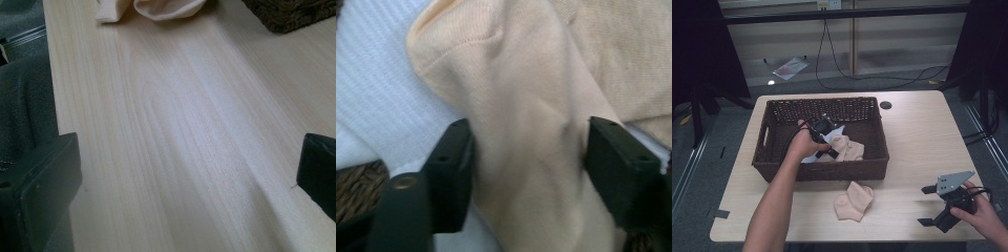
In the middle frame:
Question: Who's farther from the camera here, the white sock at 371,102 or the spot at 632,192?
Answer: The white sock at 371,102

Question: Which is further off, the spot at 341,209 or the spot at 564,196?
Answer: The spot at 341,209

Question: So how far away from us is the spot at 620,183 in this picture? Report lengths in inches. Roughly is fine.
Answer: 3 inches

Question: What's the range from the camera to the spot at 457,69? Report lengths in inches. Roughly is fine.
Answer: 3 inches

